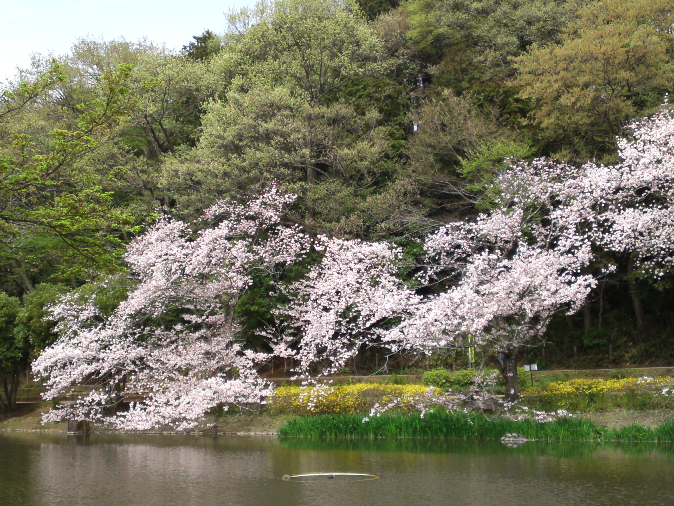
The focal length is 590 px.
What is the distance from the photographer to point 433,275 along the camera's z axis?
61.2 feet

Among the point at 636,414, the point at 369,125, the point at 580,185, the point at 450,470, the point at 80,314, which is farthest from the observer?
the point at 369,125

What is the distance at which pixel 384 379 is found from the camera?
21547 millimetres

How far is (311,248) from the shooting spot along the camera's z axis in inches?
993

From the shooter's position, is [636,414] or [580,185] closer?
[636,414]

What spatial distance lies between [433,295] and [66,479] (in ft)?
42.4

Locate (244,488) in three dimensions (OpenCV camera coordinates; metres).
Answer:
(-1.64, 4.18, 10.45)

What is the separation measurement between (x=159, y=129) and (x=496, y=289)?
83.9 ft

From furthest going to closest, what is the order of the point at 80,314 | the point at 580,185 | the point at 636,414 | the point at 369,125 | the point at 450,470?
the point at 369,125 > the point at 80,314 > the point at 580,185 > the point at 636,414 > the point at 450,470

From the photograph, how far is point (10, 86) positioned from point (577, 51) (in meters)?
29.7

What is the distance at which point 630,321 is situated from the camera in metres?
23.8

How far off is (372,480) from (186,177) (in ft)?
63.5

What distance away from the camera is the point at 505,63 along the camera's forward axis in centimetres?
2900

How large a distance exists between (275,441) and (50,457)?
19.8 ft

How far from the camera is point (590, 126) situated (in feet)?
74.6

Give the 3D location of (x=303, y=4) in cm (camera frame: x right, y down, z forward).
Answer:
(-168, -1246, 2955)

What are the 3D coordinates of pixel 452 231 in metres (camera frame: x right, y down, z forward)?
(3.78, -0.70, 19.30)

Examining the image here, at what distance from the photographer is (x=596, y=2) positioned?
23.4m

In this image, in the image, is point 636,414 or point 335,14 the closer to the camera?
point 636,414

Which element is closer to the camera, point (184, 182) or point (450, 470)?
point (450, 470)

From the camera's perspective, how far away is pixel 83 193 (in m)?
12.0

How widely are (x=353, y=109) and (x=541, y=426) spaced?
16420mm

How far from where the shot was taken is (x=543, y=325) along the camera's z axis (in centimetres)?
1609
